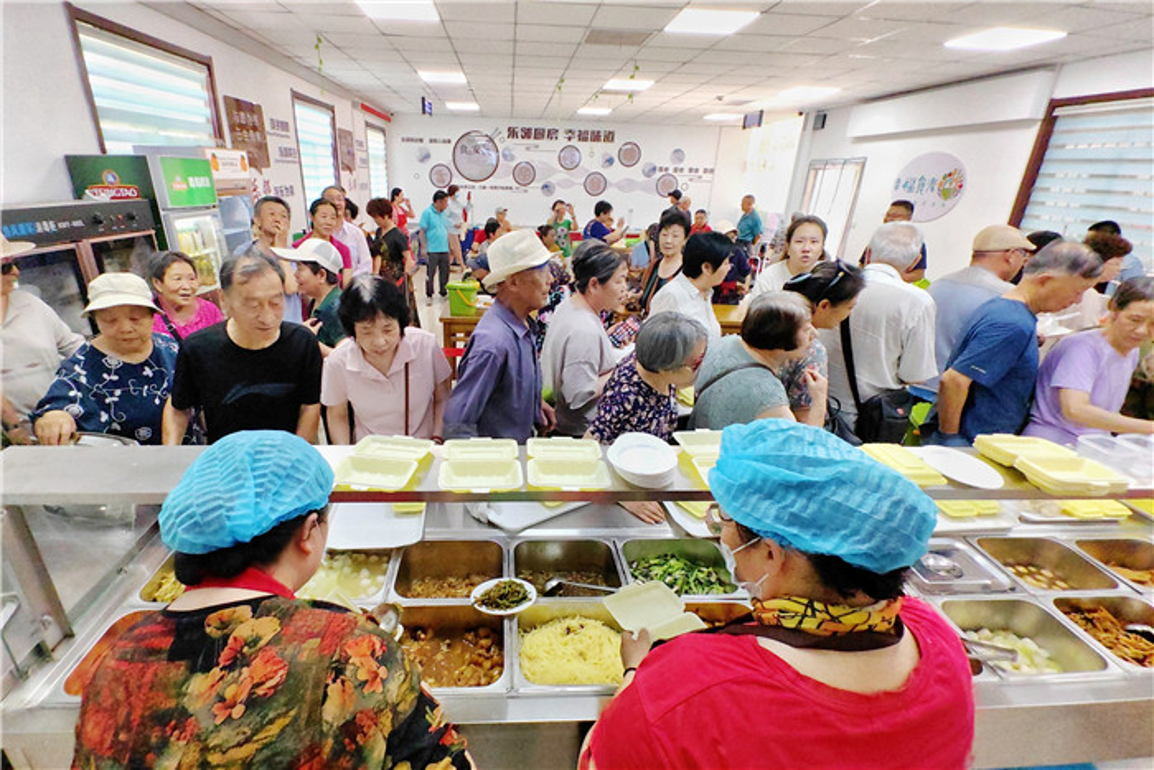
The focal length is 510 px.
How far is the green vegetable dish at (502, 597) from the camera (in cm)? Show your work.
Edges: (472, 598), (532, 596)
Real size ≈ 21.3 cm
Apparent size = √((532 − 472)² + (598 − 596)²) = 60 px
Distance from the camera = focal length × real size / apparent size = 510 × 21.3 / 60 = 181.1 cm
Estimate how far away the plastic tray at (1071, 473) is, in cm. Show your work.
Edges: (1023, 475), (1125, 476)
Real size ≈ 34.8 cm
Apparent size = √((1125 − 1023)² + (476 − 475)²) = 102 px
Distance from the camera = focal length × real size / apparent size = 510 × 34.8 / 102 = 174.0 cm
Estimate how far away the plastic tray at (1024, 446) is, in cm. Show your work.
Edges: (972, 445), (1077, 455)
Real size ≈ 39.1 cm
Apparent size = √((1077 − 972)² + (455 − 445)²) = 105 px
Distance from the camera = focal length × real size / apparent size = 510 × 39.1 / 105 = 189.9 cm
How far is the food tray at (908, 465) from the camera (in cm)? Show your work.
Edges: (871, 443), (943, 485)
Real size ≈ 29.3 cm
Apparent size = √((943 − 871)² + (485 − 443)²) = 83 px
Distance from the camera = focal length × real size / apparent size = 510 × 29.3 / 83 = 180.0 cm
